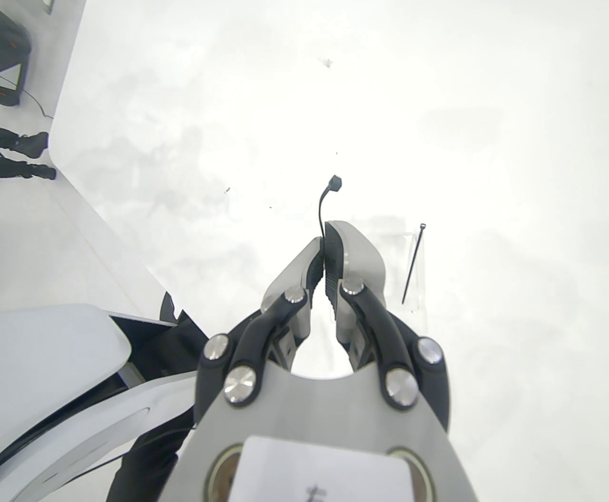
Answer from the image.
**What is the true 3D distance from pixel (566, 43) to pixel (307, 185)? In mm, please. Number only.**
273

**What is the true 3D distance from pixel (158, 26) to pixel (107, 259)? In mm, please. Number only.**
2025

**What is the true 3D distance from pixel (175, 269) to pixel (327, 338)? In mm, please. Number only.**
273

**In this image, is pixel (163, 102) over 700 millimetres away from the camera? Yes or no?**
No.

